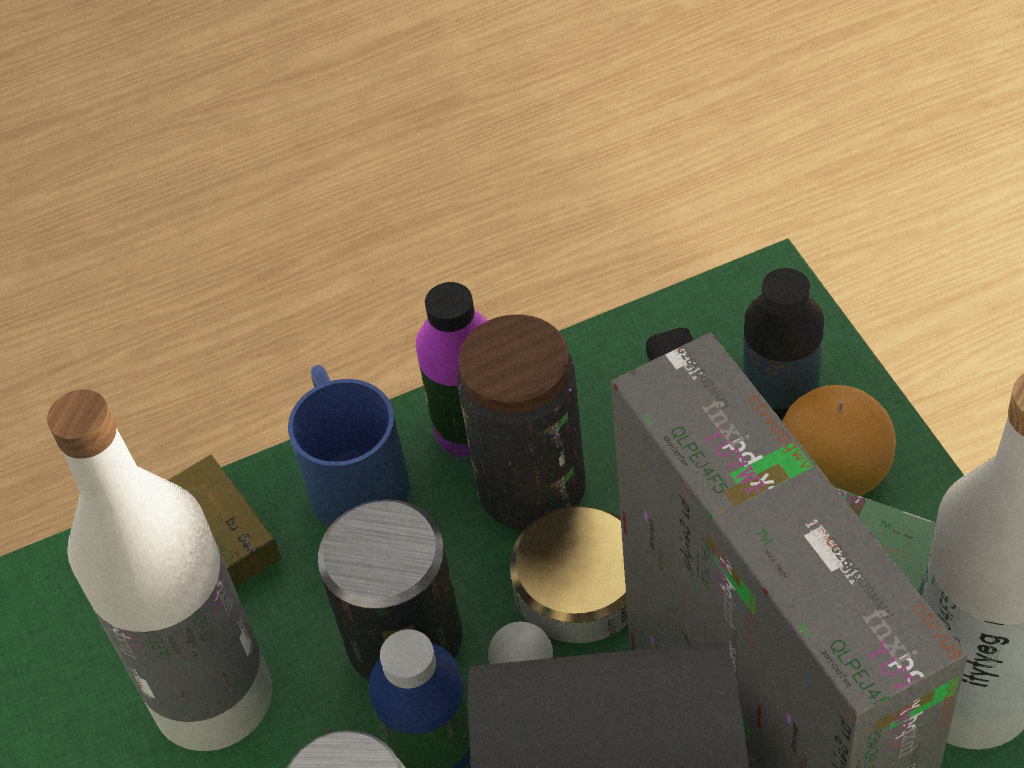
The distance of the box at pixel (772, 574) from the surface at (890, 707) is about 0.079 metres.
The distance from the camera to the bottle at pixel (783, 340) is 1.140 metres.
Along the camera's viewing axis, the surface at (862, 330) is 2.029 metres out.
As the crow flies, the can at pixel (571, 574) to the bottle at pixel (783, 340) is 0.202 metres.
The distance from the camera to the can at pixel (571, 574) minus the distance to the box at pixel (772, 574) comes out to 0.292 metres.
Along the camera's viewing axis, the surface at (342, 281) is 2.141 metres out.
